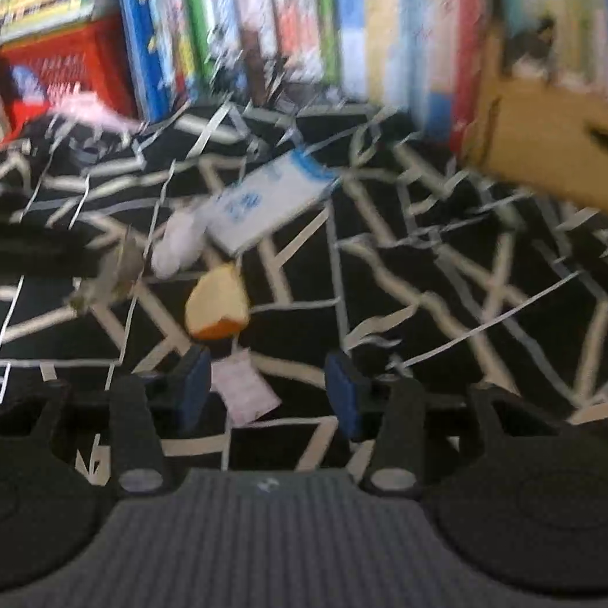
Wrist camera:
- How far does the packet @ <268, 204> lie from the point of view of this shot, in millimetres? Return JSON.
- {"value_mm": 353}
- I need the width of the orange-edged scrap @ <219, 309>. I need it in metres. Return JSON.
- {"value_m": 0.042}
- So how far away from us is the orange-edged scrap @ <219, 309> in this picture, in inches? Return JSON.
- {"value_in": 10.8}
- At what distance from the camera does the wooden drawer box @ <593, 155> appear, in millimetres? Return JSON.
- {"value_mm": 282}
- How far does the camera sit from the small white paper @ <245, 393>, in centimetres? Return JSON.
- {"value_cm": 23.1}
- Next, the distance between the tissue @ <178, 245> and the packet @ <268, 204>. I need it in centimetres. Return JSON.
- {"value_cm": 8.6}
